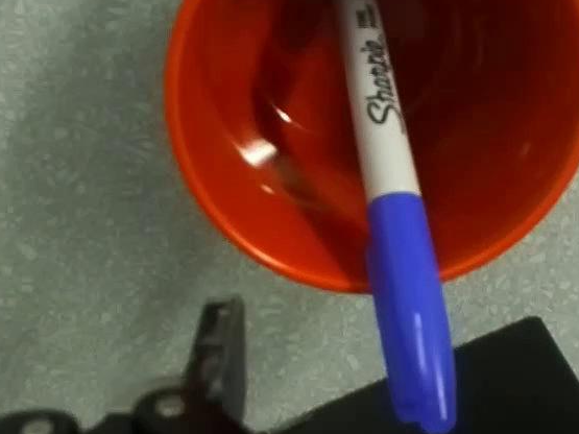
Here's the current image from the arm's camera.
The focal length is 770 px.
1. Say which is more distant from the camera: the marker @ column 394, row 199 or point column 145, row 364.
point column 145, row 364
2. Okay, point column 201, row 334 versus point column 284, row 355: which one's closer to the camera?
point column 201, row 334
3. Judge whether point column 390, row 225 lies more than 3.5 inches away from the camera. True or false?
true
4. Give me the range from the camera to point column 554, row 65.
approx. 6.6 inches
5. If I'm looking through this camera, how far away is point column 530, row 159?
approx. 6.9 inches
